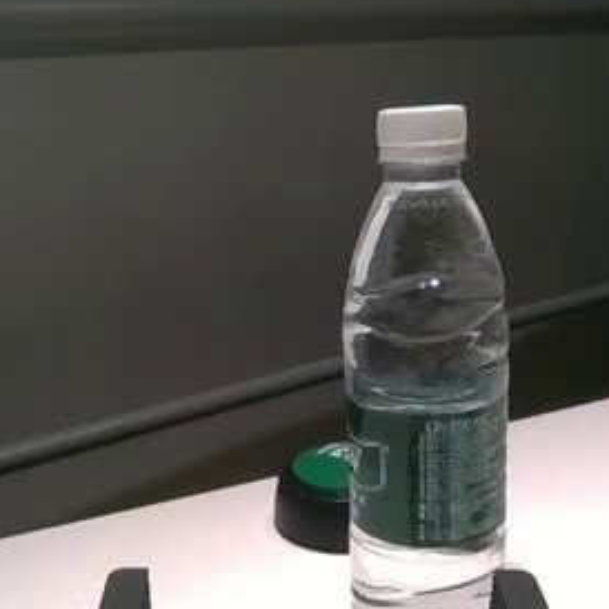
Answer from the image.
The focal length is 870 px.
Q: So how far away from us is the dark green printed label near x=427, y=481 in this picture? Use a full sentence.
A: Seen from the camera, the dark green printed label near x=427, y=481 lies at a depth of 30.9 centimetres.
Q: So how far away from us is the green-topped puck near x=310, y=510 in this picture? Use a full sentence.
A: Seen from the camera, the green-topped puck near x=310, y=510 lies at a depth of 46.0 centimetres.
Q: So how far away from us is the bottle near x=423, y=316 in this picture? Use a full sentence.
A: Seen from the camera, the bottle near x=423, y=316 lies at a depth of 29.6 centimetres.
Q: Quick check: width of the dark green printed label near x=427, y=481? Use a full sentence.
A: The span of the dark green printed label near x=427, y=481 from edge to edge is 5.5 centimetres.
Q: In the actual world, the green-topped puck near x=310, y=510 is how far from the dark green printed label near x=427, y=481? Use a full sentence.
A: The distance separating the green-topped puck near x=310, y=510 and the dark green printed label near x=427, y=481 is roughly 15.9 centimetres.
